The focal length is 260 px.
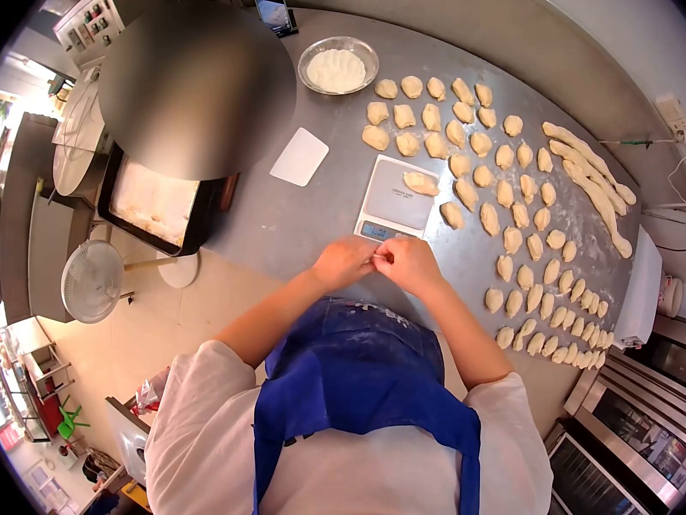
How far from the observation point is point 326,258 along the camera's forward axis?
0.462 meters

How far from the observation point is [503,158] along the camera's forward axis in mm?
529

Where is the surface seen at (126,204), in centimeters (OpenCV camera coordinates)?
(-60.8, -14.3, 53.6)

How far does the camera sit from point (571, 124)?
517mm

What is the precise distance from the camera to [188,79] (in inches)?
18.65

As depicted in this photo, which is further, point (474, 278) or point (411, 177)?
point (474, 278)

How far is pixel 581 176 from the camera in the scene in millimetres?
513

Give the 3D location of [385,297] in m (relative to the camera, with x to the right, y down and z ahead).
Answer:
(0.100, 0.094, 0.608)

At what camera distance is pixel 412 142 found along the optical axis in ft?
1.753

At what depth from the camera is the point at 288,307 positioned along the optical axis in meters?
0.420

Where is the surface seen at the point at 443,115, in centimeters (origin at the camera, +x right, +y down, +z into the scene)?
(24.6, -35.2, 54.8)

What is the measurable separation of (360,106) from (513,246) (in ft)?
1.670

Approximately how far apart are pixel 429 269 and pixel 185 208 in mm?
541

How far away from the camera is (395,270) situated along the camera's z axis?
412mm

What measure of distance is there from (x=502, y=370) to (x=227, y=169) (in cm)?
69.4

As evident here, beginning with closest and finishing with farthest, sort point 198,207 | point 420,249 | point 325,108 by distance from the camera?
point 420,249, point 198,207, point 325,108

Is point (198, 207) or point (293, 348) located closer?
point (293, 348)

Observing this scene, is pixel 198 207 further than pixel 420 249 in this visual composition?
Yes

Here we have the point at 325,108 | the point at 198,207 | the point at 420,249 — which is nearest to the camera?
the point at 420,249

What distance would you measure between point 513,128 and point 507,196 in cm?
19.8

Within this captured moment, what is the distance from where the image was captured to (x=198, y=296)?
52.72 inches

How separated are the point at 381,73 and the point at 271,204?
433 millimetres

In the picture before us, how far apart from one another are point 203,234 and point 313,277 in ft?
1.068
